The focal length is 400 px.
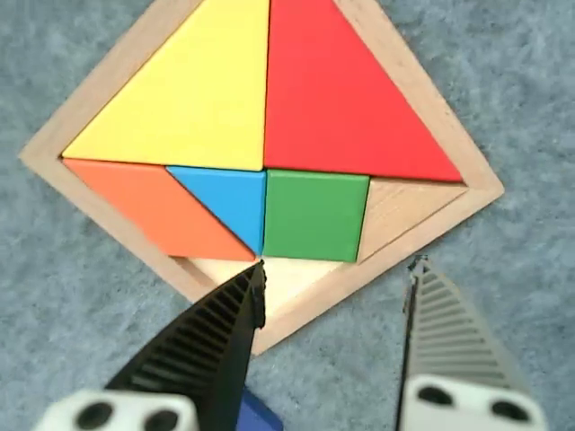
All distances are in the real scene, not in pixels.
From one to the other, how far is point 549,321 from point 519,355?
0.069ft

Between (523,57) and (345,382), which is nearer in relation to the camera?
(523,57)

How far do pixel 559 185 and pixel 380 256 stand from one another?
0.069 meters

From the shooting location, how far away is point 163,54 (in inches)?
4.78

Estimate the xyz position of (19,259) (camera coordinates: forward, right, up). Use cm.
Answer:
(16.7, -11.0, -1.7)

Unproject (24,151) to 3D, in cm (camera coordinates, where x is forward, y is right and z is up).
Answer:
(13.8, -8.9, 2.2)

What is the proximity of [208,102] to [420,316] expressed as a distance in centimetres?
8.7

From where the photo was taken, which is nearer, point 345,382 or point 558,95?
point 558,95

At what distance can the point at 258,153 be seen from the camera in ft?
0.441

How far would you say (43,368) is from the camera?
0.194 metres

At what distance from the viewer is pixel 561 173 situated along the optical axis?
14.6 cm

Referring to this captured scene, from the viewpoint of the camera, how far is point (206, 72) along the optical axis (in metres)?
0.123

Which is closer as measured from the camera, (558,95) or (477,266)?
(558,95)

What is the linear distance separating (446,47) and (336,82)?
0.037m

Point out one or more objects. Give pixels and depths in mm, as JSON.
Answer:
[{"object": "green square", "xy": [317, 215], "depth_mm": 144}, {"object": "red triangle", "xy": [340, 99], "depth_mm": 126}, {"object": "blue triangle", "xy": [226, 198], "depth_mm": 142}, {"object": "tray", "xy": [40, 157], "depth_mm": 139}, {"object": "yellow triangle", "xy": [188, 99], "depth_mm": 127}]

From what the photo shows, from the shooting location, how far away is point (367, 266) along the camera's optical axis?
6.13 inches

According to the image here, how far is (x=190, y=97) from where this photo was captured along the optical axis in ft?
0.416

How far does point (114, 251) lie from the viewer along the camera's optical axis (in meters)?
0.164
